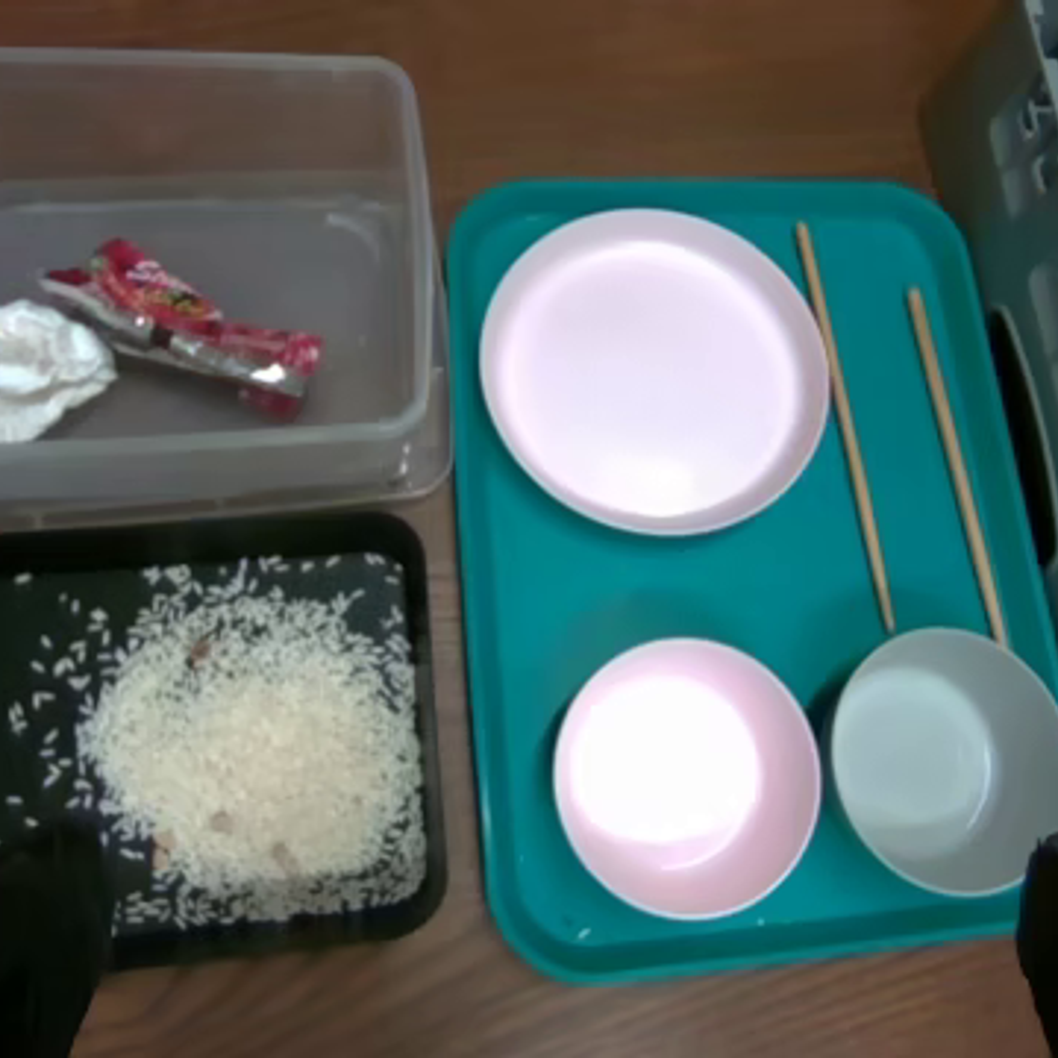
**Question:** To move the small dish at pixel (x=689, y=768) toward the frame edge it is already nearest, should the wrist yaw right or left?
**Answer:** Left

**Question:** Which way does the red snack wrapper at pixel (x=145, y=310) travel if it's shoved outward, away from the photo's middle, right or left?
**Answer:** Left

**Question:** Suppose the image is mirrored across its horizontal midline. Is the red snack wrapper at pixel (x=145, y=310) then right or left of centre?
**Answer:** Left

